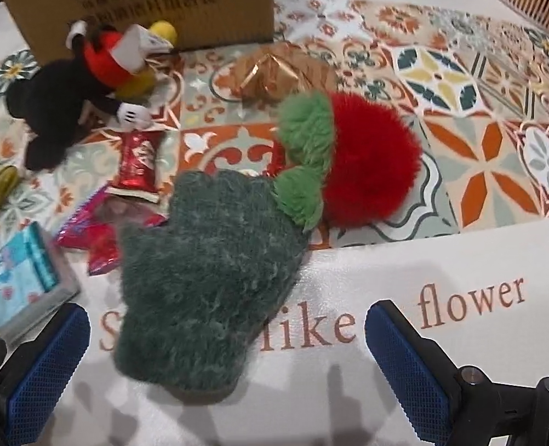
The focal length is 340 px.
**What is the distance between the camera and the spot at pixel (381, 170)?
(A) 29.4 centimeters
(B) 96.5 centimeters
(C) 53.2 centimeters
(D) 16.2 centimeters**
(D)

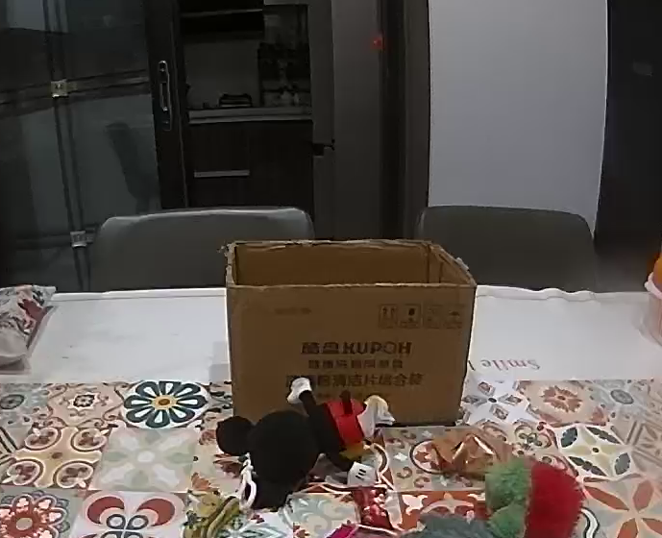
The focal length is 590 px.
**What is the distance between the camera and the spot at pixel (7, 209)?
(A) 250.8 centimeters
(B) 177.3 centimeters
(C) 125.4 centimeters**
(B)

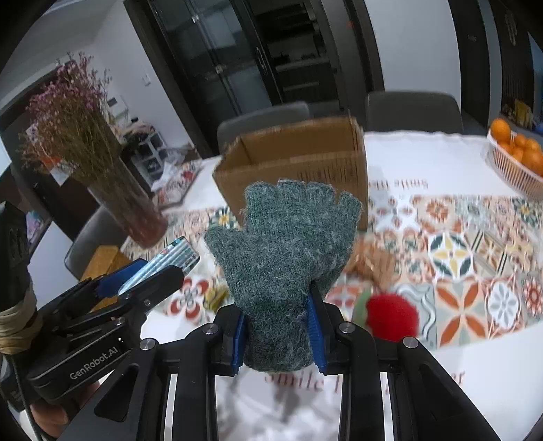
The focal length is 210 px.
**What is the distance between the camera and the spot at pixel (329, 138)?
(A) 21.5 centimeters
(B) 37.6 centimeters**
(B)

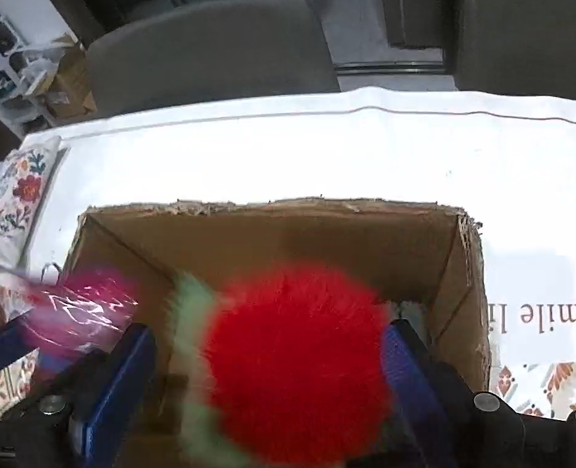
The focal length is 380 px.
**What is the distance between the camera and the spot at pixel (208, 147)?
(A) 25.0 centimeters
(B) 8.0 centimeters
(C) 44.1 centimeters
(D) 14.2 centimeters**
(C)

